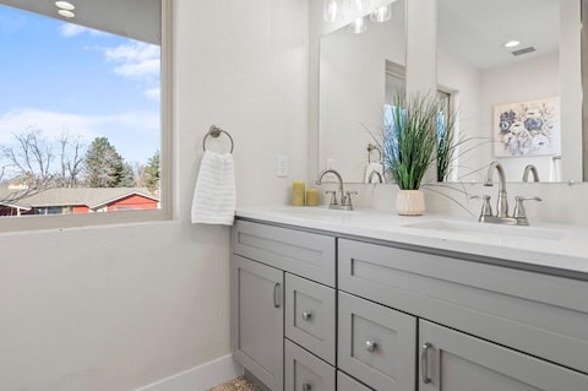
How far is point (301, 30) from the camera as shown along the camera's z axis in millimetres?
2181

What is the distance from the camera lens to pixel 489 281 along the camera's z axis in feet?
2.80

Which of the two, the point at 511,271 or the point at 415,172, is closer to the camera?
the point at 511,271

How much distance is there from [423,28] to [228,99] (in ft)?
3.44

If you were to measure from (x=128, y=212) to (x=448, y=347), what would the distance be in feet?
4.75

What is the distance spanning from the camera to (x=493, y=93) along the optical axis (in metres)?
1.43

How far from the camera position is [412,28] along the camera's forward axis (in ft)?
5.41

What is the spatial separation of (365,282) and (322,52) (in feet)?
5.03

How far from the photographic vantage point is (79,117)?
1.54 m

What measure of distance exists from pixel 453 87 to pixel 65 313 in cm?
192

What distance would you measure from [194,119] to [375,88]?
97cm

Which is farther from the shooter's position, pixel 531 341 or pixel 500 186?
pixel 500 186

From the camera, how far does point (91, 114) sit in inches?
61.8

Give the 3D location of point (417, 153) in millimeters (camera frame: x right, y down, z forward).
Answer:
(554, -190, 1530)

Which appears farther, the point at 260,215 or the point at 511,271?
the point at 260,215

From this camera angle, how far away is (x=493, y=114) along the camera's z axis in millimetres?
1434

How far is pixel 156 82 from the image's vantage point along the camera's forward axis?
1.75m

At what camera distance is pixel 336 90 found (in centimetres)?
206

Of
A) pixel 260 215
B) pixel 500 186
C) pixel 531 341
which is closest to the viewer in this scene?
pixel 531 341

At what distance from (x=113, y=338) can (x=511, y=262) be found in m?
1.58

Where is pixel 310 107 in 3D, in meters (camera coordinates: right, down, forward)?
(0.11, -0.58, 2.22)

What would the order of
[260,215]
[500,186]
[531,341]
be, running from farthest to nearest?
[260,215], [500,186], [531,341]

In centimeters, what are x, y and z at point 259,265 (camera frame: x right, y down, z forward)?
(-16, 33, 167)
